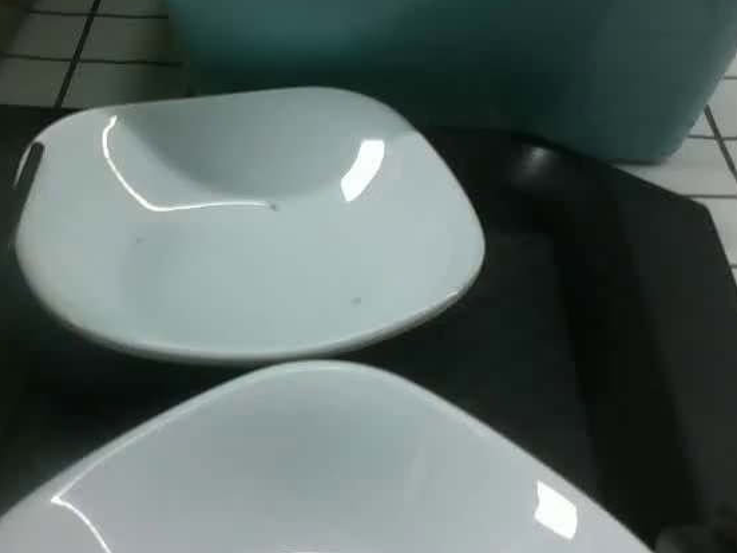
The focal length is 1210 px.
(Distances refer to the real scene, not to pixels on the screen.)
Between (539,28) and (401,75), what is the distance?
0.159ft

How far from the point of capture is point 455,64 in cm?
39.9

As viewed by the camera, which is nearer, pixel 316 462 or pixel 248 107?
pixel 316 462

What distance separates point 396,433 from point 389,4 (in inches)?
6.04

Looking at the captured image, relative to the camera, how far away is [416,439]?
0.282m

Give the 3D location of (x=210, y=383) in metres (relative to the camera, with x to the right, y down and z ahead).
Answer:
(-0.043, 0.029, 0.325)

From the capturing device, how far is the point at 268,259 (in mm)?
367

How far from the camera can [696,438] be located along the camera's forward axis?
28.5 cm

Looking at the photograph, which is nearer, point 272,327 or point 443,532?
point 443,532

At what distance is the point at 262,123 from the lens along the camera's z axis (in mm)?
390

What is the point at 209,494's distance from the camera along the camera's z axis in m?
0.277

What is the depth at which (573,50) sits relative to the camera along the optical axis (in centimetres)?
39.2

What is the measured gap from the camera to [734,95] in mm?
491

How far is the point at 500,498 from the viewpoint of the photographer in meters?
0.272

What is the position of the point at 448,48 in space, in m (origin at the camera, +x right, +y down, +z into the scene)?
(0.026, -0.073, 0.393)

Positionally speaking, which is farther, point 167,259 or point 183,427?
point 167,259

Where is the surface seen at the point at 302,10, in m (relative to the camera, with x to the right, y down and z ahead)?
(-0.021, -0.084, 0.382)

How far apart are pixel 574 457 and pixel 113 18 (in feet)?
1.014

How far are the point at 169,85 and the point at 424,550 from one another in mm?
260

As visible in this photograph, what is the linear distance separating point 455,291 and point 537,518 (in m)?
0.074

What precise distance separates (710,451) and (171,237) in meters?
0.173
